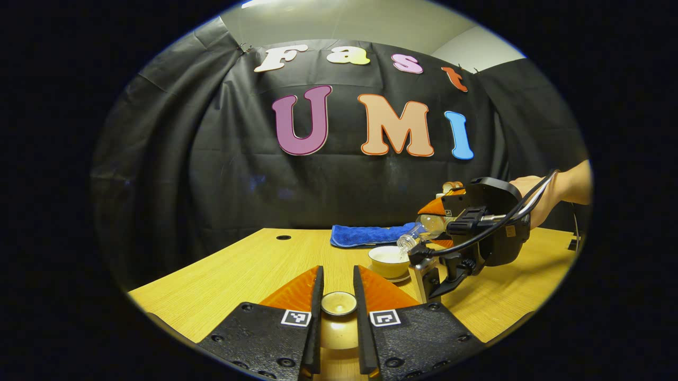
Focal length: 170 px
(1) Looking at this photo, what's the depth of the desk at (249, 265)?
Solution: Around 30.7 cm
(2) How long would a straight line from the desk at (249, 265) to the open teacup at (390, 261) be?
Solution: Around 29.1 cm
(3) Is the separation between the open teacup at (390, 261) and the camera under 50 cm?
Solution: Yes
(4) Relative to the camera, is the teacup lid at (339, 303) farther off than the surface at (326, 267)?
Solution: No
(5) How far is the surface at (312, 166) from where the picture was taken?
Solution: Around 64.9 cm
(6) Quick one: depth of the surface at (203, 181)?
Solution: Around 51.9 cm
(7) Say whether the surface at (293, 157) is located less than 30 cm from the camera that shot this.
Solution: No
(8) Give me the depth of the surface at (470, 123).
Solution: Around 63.3 cm
